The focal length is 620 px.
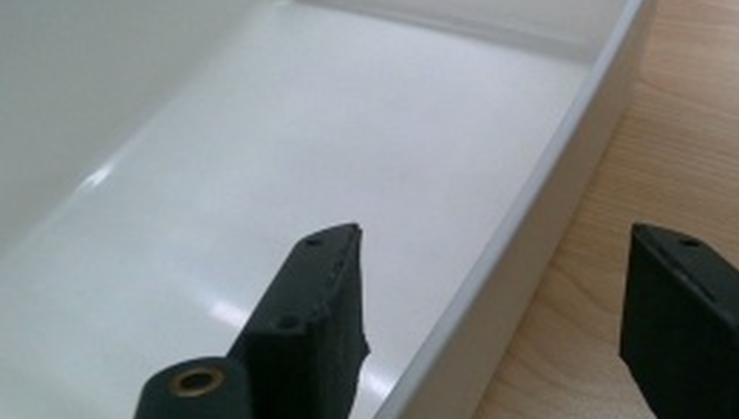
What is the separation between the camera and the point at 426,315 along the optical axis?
19.4 centimetres

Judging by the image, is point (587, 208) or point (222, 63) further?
point (222, 63)

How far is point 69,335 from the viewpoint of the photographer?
0.711 ft

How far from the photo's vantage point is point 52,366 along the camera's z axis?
21.0 centimetres

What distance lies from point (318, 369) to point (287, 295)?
0.012 metres

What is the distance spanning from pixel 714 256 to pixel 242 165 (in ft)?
0.645

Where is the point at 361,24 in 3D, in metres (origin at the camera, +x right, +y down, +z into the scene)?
(-0.003, -0.088, 0.298)

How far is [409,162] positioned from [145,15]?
12.6 cm

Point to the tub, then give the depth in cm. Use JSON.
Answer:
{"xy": [196, 154], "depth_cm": 26.1}

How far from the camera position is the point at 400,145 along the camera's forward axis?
24.3 centimetres

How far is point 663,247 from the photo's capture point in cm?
8.9

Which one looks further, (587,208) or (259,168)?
(259,168)

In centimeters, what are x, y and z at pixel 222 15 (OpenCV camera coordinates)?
(-6.6, -8.9, 29.6)

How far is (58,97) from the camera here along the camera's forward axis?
246 mm

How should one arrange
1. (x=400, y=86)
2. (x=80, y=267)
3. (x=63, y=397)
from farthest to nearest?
(x=400, y=86)
(x=80, y=267)
(x=63, y=397)

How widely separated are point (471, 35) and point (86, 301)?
189 millimetres

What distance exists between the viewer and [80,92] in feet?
0.828

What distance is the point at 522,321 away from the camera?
0.606 ft
